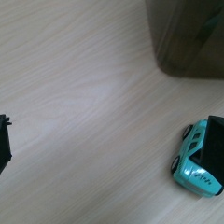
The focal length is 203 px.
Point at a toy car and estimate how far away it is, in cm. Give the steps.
Position in the image: (191, 163)
Edges: (185, 130), (200, 195)
Size in pixels = √((200 - 185)² + (195 - 130)²) = 67 px
Actual size ≈ 6.1 cm
Distance = focal length · actual size / size in pixels = 203 · 6.1 / 67 = 18.5 cm
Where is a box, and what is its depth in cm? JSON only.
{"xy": [205, 42], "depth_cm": 18.0}
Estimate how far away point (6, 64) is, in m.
0.248
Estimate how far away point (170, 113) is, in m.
0.217
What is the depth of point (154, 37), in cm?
25.7
